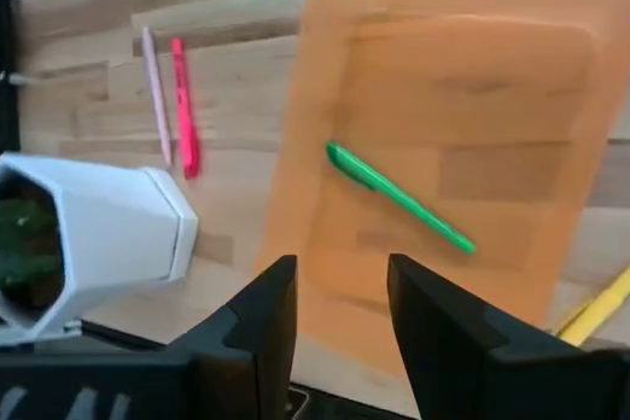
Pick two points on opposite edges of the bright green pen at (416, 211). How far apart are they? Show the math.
True size: about 13.9 cm
Endpoints: (326, 148), (474, 252)
Size in pixels = sqrt((474 - 326)^2 + (252 - 148)^2) = 181 px
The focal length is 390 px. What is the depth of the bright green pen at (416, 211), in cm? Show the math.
Depth = focal length * true size / size in pixels = 390 * 13.9 / 181 = 30.0 cm
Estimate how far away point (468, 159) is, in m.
0.284
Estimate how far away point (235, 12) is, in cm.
35.6
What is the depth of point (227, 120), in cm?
37.4
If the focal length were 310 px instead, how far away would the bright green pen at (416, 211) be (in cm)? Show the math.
Depth = focal length * true size / size in pixels = 310 * 13.9 / 181 = 23.8 cm
